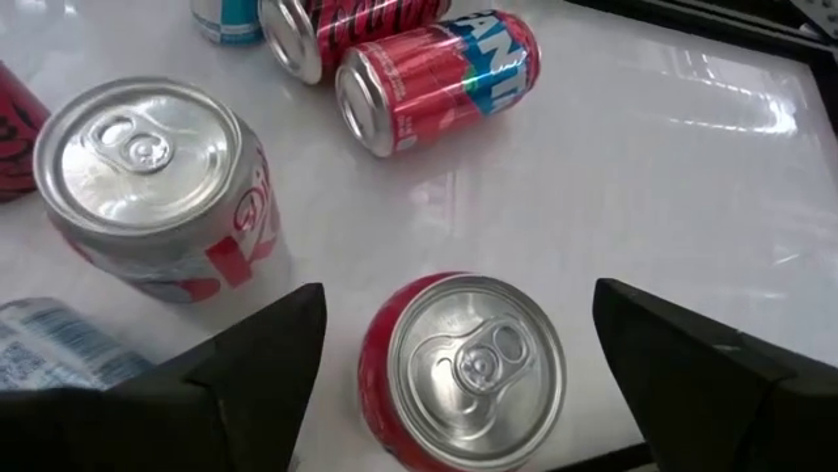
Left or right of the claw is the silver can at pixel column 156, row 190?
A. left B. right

A.

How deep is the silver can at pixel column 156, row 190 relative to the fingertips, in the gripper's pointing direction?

2.1 centimetres

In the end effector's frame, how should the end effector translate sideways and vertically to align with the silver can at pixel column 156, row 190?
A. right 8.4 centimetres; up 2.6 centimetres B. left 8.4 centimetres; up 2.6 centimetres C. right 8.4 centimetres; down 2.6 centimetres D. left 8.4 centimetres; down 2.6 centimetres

B.

